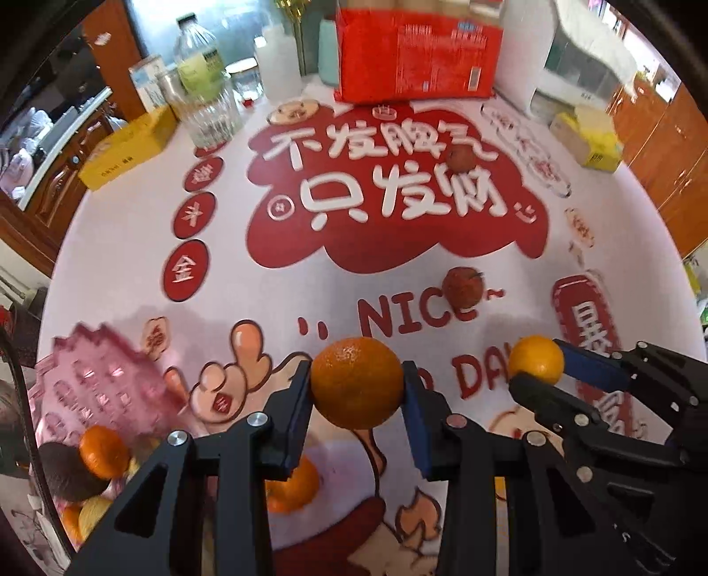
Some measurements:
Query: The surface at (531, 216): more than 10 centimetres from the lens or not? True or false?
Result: true
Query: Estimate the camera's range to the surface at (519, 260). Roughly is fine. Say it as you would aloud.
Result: twenty-two centimetres
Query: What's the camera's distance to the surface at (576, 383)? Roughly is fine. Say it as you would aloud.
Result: seventeen centimetres
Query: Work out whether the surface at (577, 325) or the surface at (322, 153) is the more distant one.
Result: the surface at (322, 153)
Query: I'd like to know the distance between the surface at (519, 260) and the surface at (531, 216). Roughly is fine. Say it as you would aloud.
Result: seven centimetres
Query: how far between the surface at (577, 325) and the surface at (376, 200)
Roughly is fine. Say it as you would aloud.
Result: twenty-three centimetres
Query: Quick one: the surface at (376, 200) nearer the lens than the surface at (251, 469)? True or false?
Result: false
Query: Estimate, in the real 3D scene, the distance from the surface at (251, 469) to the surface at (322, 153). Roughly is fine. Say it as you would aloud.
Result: thirty centimetres
